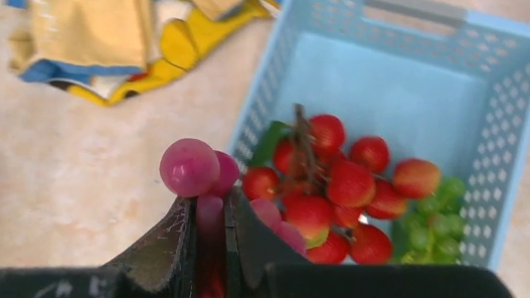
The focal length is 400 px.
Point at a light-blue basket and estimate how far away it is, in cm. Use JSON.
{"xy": [451, 100], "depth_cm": 37.9}
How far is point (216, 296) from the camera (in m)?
0.114
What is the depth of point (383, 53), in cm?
40.0
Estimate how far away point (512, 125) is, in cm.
30.6
